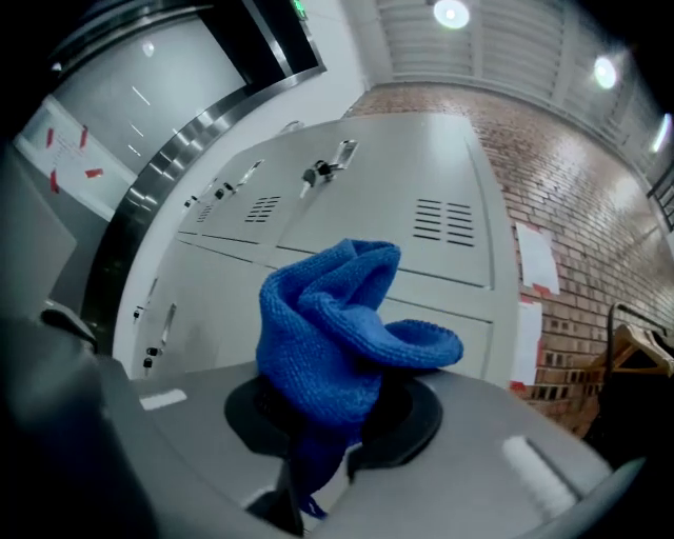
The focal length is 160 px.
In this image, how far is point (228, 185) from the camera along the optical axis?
0.335 metres

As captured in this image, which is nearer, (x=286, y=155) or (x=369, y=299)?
(x=369, y=299)

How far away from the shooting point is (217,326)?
0.639 feet

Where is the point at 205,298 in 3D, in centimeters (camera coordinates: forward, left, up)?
(22.8, 23.1, -5.2)

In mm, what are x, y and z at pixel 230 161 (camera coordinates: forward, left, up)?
(567, 498, 492)

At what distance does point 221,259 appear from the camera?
254 mm

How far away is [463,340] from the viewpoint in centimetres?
10.7

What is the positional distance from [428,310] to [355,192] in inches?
7.05

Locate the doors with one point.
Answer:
(401, 243)

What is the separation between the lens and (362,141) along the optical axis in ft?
0.910

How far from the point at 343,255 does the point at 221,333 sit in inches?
8.68

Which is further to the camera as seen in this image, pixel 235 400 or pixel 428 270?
pixel 428 270

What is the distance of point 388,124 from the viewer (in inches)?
11.31

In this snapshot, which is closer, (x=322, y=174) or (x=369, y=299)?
(x=369, y=299)

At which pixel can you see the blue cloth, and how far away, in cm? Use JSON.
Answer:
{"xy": [337, 326], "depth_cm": 6.1}

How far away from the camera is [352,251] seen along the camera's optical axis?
9.0 cm

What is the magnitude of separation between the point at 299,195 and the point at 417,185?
0.185 metres

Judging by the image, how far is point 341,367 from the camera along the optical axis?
0.061 metres

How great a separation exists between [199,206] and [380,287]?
67.8 cm
